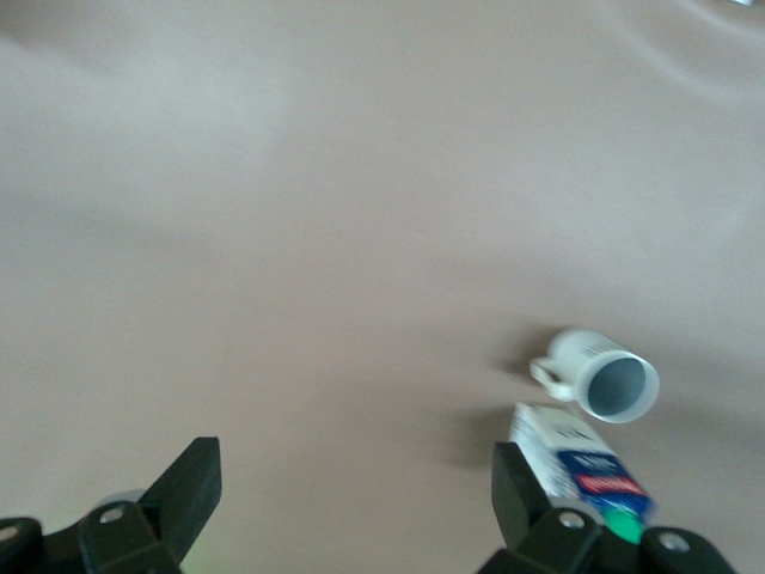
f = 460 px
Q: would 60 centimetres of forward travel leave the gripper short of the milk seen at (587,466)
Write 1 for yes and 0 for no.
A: 0
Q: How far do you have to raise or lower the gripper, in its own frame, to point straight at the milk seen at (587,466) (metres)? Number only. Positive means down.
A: 0.150
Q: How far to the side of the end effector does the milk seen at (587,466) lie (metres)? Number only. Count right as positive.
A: 0.222
